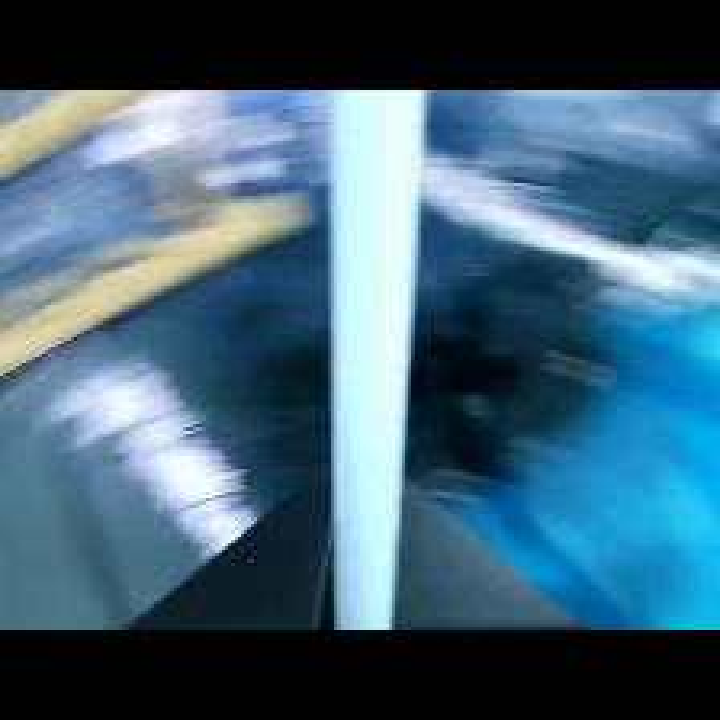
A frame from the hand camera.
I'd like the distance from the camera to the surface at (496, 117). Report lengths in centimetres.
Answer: 40.3 cm
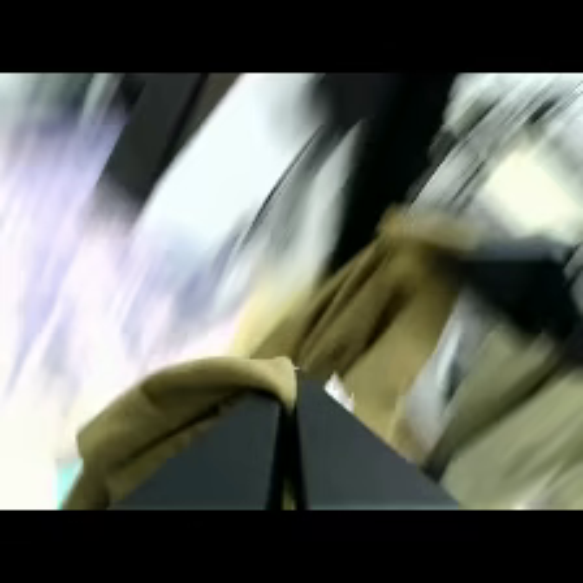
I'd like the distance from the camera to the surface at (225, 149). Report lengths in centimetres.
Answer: 107.5 cm
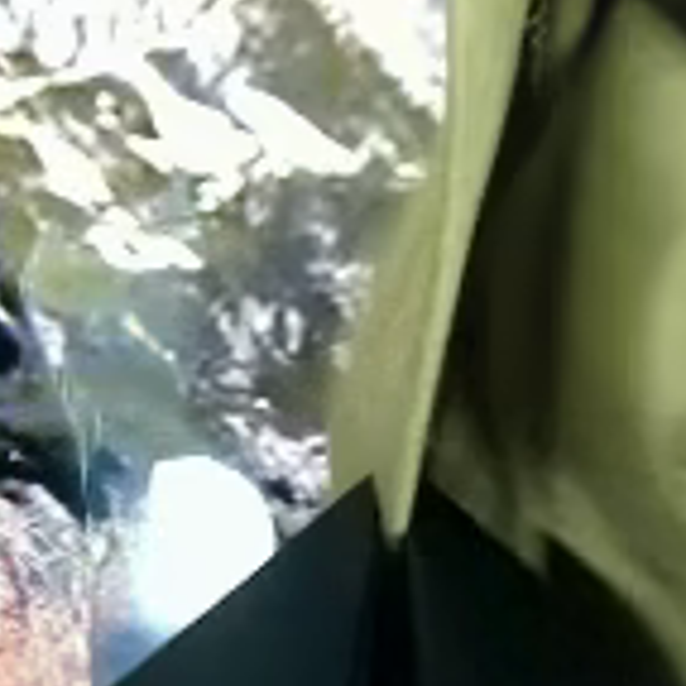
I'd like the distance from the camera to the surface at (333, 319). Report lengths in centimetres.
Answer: 23.6 cm
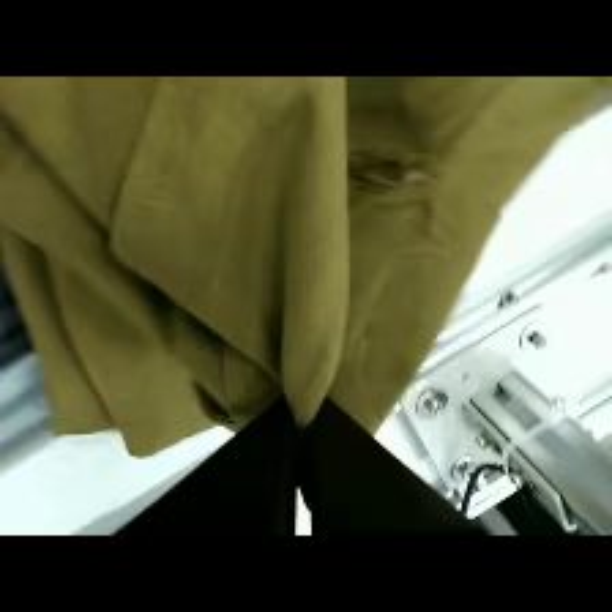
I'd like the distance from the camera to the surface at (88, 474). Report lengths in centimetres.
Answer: 36.1 cm
